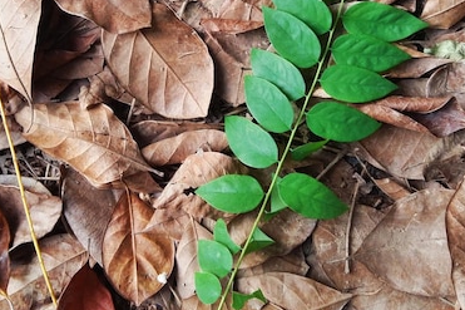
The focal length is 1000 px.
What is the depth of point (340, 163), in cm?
53.4
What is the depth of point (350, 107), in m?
0.52
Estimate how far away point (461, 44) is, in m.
0.52
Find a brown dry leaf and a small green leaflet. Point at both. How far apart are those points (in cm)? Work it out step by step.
Brown dry leaf: at (6, 8), depth: about 53.6 cm
Small green leaflet: at (381, 21), depth: about 52.0 cm
Difference across the image: about 19.8 cm
Depth difference = 53.6 - 52.0 = 1.6 cm
Total distance = sqrt(difference across the image^2 + depth difference^2) = sqrt(19.8^2 + 1.6^2) = 19.9 cm
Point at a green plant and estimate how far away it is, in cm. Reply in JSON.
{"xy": [323, 34], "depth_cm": 53.2}
